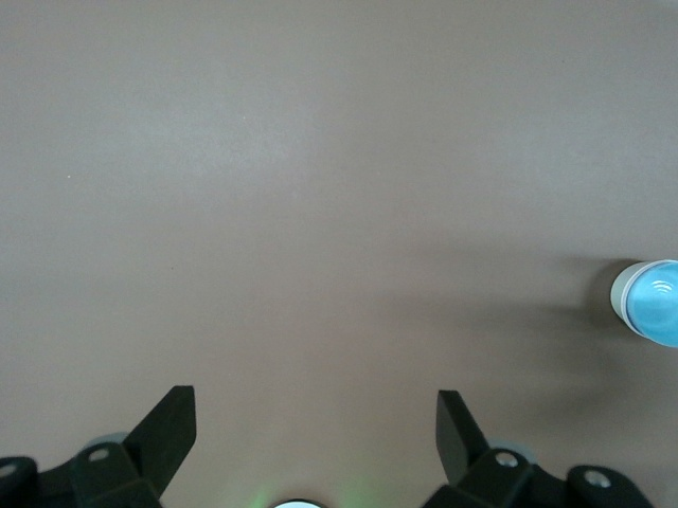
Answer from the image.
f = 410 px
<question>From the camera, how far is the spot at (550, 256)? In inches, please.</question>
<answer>24.7</answer>
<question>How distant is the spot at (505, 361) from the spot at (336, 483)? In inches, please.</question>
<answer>13.8</answer>
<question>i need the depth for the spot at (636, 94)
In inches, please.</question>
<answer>23.1</answer>
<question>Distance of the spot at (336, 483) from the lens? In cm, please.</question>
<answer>69.6</answer>
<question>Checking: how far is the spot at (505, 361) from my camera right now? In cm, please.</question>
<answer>65.5</answer>
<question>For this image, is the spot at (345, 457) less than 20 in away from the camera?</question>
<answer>Nope.</answer>
